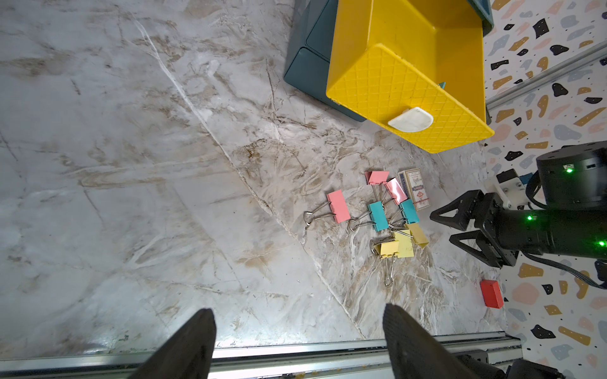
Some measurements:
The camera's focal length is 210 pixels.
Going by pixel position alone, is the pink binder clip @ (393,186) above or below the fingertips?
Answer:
Above
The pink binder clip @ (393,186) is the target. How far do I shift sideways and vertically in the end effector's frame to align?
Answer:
196 mm to the right, 94 mm down
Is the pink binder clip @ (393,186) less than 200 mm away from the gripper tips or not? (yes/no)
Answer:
No
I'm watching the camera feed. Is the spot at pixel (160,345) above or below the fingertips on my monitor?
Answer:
Below
